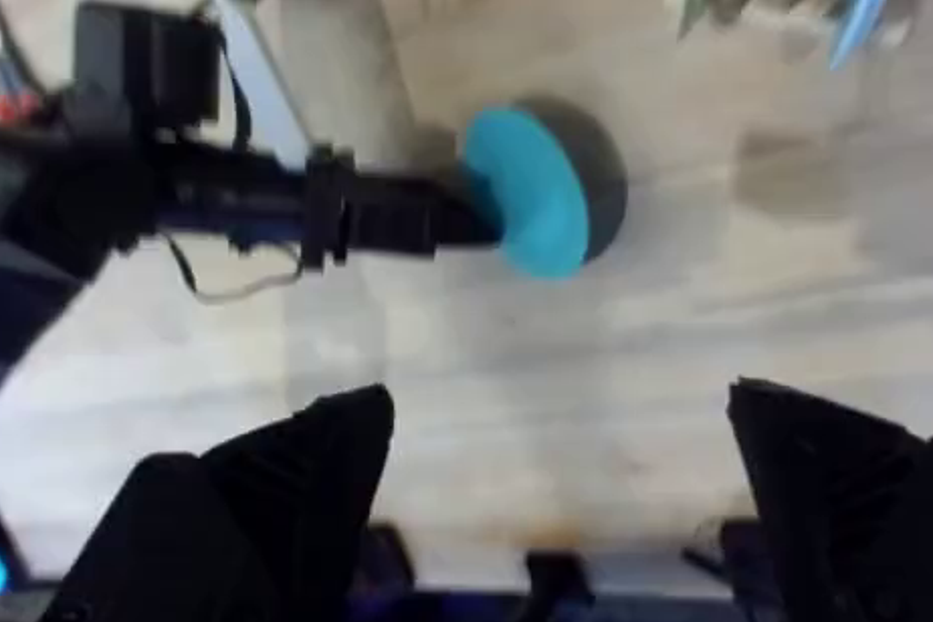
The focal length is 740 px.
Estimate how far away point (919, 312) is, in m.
0.423
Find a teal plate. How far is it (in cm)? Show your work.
Location: (528, 192)
Endpoints: (488, 109), (570, 274)
Apparent size = √((570 - 488)² + (274 - 109)²) = 184 px
Real size ≈ 11.4 cm
Distance = focal length × real size / apparent size = 740 × 11.4 / 184 = 45.8 cm
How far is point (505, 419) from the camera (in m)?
0.569
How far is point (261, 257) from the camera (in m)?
0.611
